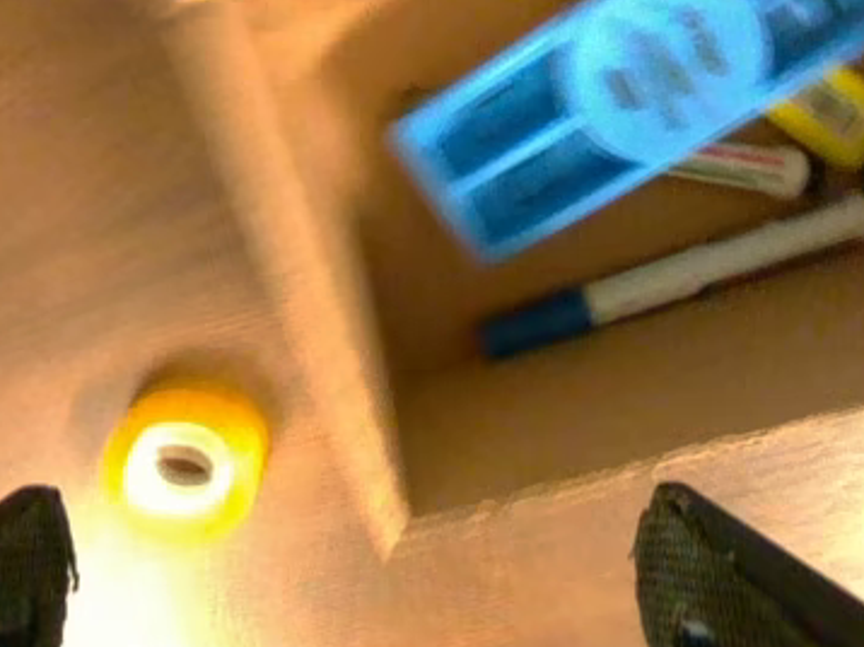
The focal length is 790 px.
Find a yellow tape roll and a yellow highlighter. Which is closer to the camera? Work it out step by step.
Yellow tape roll: pixel (184, 450), depth ≈ 28.1 cm
Yellow highlighter: pixel (838, 119), depth ≈ 24.1 cm
Comparison: 24.1 < 28.1
Closer: yellow highlighter
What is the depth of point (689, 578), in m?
0.081
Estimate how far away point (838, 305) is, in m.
0.221
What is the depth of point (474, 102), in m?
0.228
